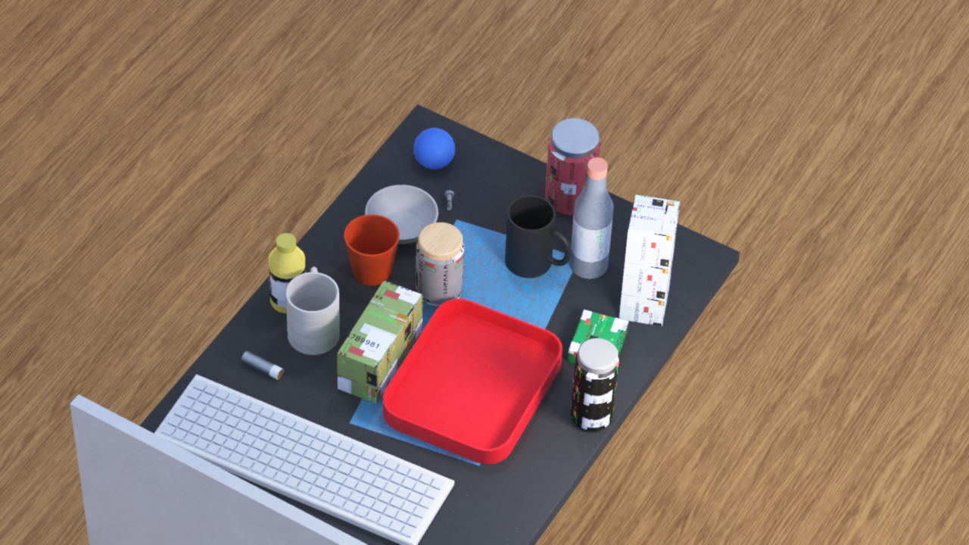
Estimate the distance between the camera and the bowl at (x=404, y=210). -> about 4.5 metres
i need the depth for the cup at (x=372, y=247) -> about 4.4 metres
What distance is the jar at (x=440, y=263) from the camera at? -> about 4.3 metres
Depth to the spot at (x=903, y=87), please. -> about 5.7 metres
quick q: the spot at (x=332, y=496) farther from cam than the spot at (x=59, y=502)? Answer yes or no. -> no
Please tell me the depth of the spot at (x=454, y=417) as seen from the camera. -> about 4.2 metres
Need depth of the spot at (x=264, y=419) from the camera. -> about 4.2 metres
